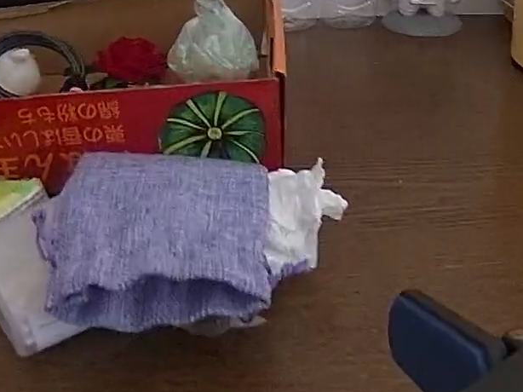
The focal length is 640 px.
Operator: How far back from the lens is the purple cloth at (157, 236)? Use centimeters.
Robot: Depth: 24.3cm.
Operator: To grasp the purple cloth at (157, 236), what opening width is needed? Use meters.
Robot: The purple cloth at (157, 236): about 0.093m.
